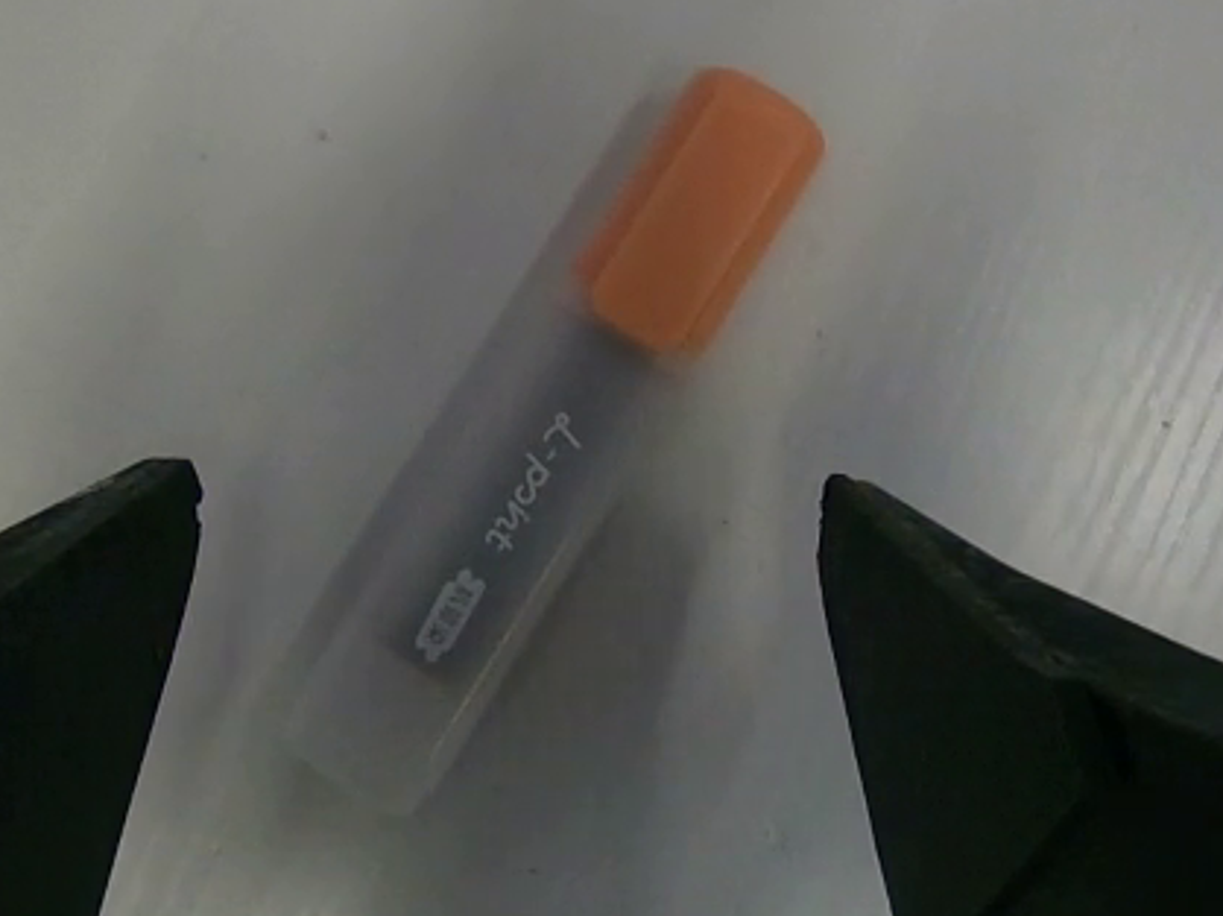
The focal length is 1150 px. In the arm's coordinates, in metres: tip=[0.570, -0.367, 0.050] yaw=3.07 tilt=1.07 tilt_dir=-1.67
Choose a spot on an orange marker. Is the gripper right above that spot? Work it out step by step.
Orange marker: pixel (434, 604)
Going straight down, the gripper lands at: (500, 511)
Gap right in the image: about -0.009 m
Gap up in the image: about -0.014 m
Image right, in the arm's axes = (cos(yaw), sin(yaw)) = (cos(3.07), sin(3.07)) = (-0.997, 0.072)
Image up, in the arm's axes = (-sin(yaw), cos(yaw)) = (-0.072, -0.997)
Move = gap right * image right + gap up * image up = -0.009 * (-0.997, 0.072) + (-0.014) * (-0.072, -0.997) = (0.010, 0.013) m
Goal = tip + move = (0.570, -0.367) + (0.010, 0.013) = (0.580, -0.354) m
Length of the move = sqrt(0.010^2 + 0.013^2) = 0.016 m
Lined up (within 0.02 m)? 0.016 < 0.02, so yes
